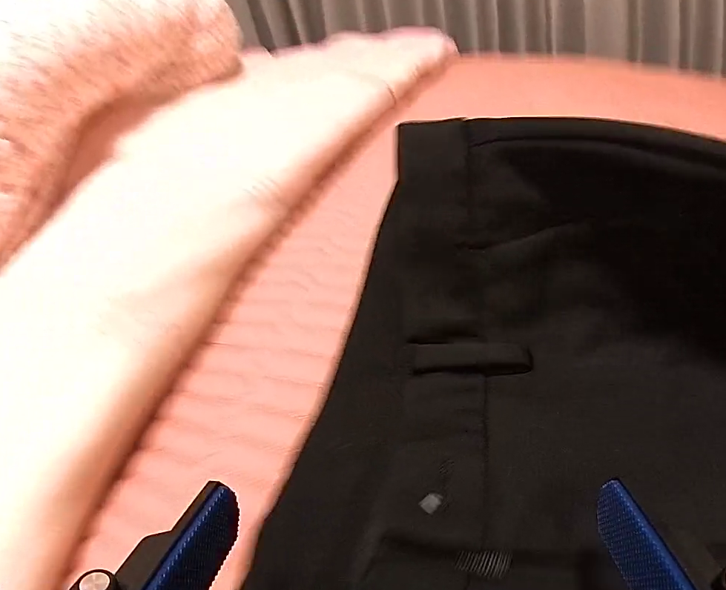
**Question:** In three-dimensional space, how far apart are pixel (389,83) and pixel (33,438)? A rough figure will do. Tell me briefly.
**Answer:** Straight-line distance, pixel (389,83) to pixel (33,438): 54 cm.

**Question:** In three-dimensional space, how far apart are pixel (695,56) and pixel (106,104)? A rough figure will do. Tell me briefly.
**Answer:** Straight-line distance, pixel (695,56) to pixel (106,104): 155 cm.

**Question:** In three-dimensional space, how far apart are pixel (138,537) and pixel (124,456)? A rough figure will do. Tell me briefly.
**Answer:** Straight-line distance, pixel (138,537) to pixel (124,456): 5 cm.

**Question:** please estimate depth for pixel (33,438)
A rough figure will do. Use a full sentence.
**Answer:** From where the picture was taken, pixel (33,438) is about 17 cm away.

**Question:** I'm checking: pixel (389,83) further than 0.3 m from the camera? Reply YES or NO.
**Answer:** YES

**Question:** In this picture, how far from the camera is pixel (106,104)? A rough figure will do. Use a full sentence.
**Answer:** Pixel (106,104) sits 52 cm from the camera.

